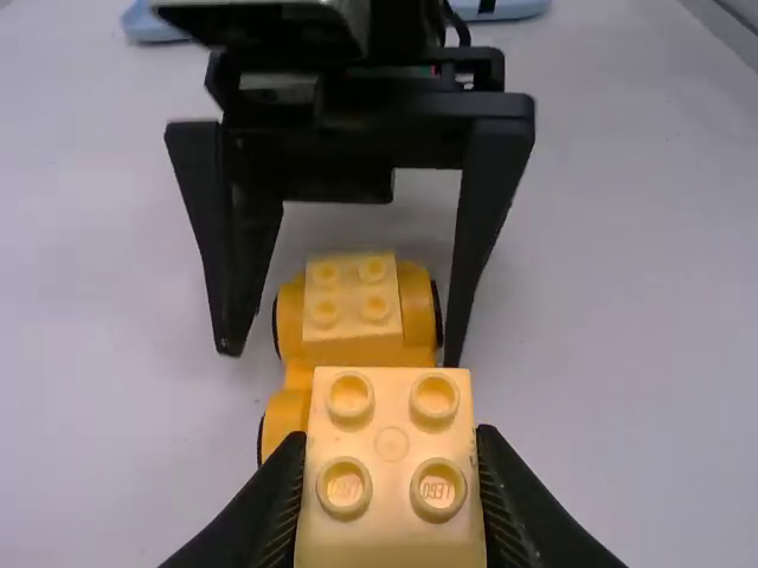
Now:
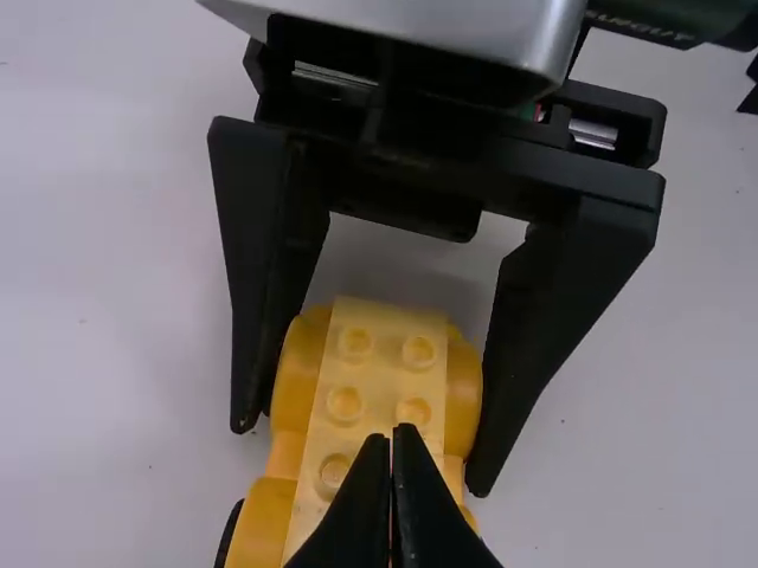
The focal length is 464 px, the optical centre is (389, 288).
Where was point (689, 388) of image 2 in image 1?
[631, 317]
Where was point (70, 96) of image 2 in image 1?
[93, 201]
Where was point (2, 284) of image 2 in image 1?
[60, 345]
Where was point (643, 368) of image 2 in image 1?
[586, 308]
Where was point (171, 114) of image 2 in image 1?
[170, 195]
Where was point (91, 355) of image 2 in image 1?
[129, 383]
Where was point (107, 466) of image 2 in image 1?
[148, 459]
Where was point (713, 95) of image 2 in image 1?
[636, 69]
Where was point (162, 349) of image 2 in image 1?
[181, 369]
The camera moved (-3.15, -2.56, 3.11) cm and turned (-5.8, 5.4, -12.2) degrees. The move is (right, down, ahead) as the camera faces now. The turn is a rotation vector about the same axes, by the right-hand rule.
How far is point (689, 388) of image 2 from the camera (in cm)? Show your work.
Same point in image 1: (631, 317)
Lens distortion: small
Without the rotation = (631, 317) rotated by (5.8, -5.4, 12.2) degrees = (571, 314)
Disparity in x = 571 - 689 = -118 px
Pixels from centre = 571 - 389 = 182 px
Depth = (focal length × move right - pixels from centre × move ahead) / disparity = (464 × (-3.15) - 182 × 3.11) / (-118) = (-1461.6 - 566.02) / (-118) = -2027.62 / (-118) = 17.2 cm
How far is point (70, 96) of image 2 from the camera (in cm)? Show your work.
Same point in image 1: (93, 201)
Lens distortion: small
Without the rotation = (93, 201) rotated by (5.8, -5.4, 12.2) degrees = (50, 71)
Disparity in y = 71 - 96 = -25 px
Pixels from centre = 71 - 288 = -217 px
Depth = (focal length × move down - pixels from centre × move ahead) / disparity = (464 × (-2.56) - (-217) × 3.11) / (-25) = (-1187.84 - (-674.87)) / (-25) = -512.97 / (-25) = 20.5 cm
